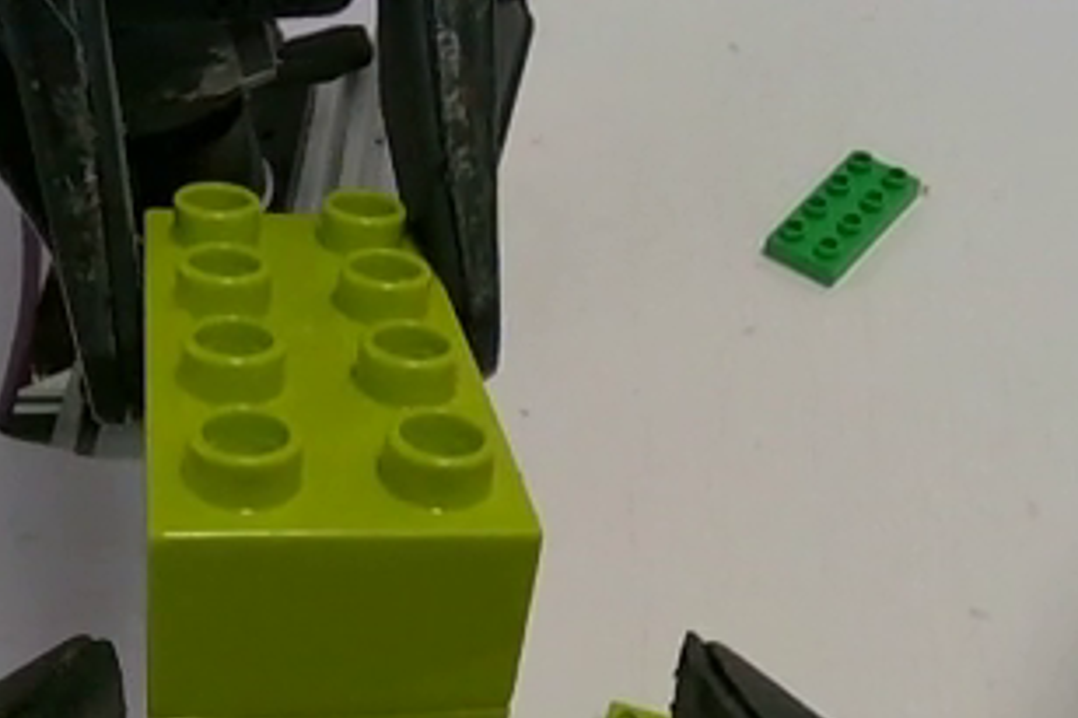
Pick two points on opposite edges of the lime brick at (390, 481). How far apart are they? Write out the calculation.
Physical size ≈ 3.0 cm
Edge pixels: (150, 483), (521, 481)
Size in the image = √((521 - 150)² + (483 - 481)²) = 371 px
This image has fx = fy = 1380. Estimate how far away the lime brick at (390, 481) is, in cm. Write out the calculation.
Distance = focal length × physical size / size in the image = 1380 × 3.0 / 371 = 11.2 cm
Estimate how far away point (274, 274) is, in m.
0.143
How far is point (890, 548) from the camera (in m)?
0.470
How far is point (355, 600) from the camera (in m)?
0.111
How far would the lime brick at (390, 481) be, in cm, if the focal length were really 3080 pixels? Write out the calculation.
Distance = focal length × physical size / size in the image = 3080 × 3.0 / 371 = 24.9 cm
